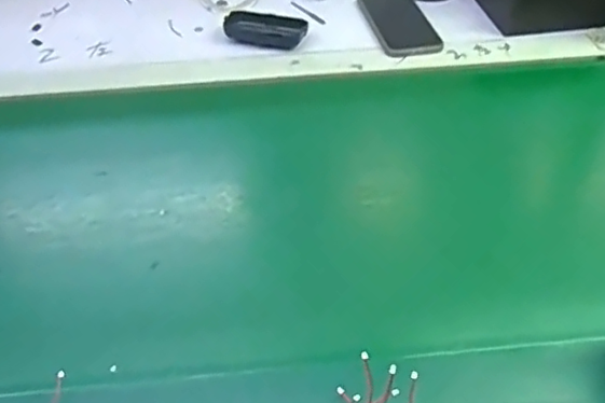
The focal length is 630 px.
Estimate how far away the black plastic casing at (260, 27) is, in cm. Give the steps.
Edge pixels: (223, 24), (306, 35)
Actual size ≈ 11.3 cm
Size in the image = √((306 - 223)² + (35 - 24)²) = 84 px
Distance from the camera = focal length · actual size / size in the image = 630 · 11.3 / 84 = 84.8 cm
